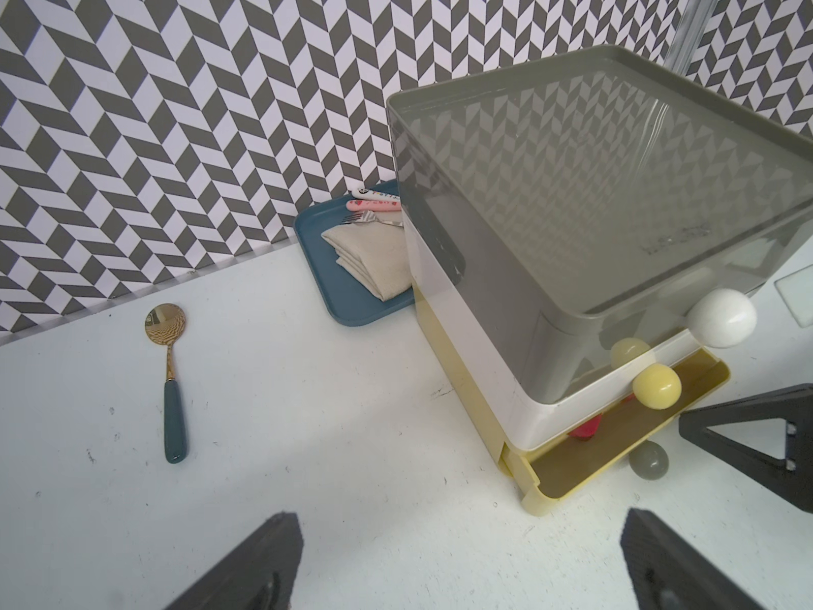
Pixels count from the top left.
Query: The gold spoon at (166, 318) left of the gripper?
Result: yes
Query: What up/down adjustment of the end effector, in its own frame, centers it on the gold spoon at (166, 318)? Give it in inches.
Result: down 3.5
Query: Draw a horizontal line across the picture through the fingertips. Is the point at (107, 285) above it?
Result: yes
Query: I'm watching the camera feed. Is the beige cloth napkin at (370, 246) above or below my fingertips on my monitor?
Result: above
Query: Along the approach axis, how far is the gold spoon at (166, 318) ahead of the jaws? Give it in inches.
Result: 11.7
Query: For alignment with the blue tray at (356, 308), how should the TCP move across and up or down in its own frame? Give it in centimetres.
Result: left 10.2, then down 8.1
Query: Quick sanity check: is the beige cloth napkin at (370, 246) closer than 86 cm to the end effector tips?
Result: yes
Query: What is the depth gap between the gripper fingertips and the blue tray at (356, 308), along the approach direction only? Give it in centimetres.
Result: 31.0
